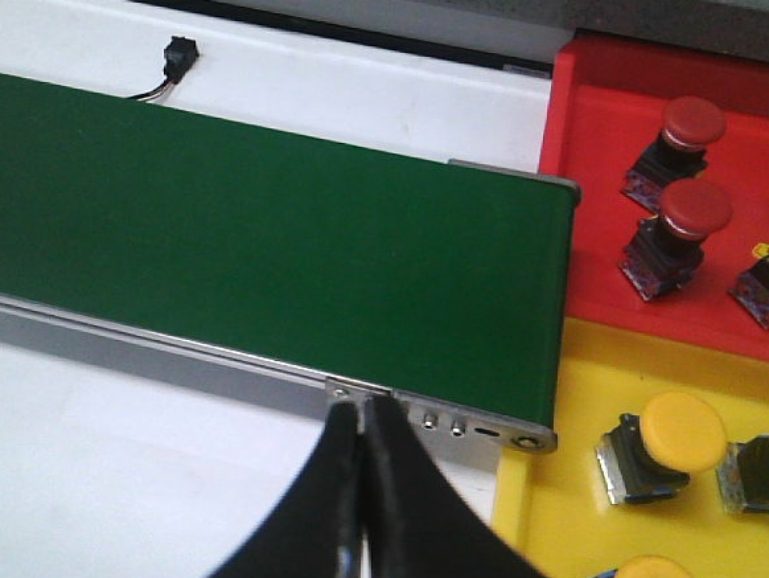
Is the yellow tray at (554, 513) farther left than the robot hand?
no

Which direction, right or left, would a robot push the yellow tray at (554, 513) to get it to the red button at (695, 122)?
right

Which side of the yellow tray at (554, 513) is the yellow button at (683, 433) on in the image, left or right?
right

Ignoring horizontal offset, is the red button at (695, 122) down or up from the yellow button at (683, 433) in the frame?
up

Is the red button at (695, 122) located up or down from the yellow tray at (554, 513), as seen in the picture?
up

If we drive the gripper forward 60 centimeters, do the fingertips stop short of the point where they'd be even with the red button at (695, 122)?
no

